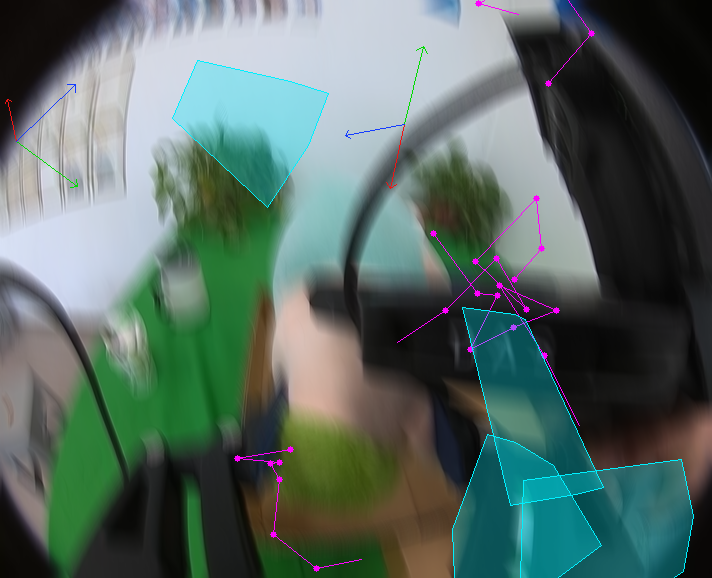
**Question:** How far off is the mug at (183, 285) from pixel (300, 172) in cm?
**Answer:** About 83.2 centimetres

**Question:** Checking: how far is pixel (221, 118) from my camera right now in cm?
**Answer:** About 79.4 centimetres

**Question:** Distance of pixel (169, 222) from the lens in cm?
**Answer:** About 97.6 centimetres

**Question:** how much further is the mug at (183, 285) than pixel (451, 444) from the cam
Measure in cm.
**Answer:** About 31.1 centimetres

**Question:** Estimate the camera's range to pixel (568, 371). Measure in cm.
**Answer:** About 4.1 centimetres

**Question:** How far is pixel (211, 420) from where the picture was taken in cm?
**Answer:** About 29.6 centimetres

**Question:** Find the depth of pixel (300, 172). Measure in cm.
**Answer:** About 103.0 centimetres

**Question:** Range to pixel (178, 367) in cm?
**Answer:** About 34.9 centimetres

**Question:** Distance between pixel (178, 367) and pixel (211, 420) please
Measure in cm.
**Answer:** About 11.5 centimetres

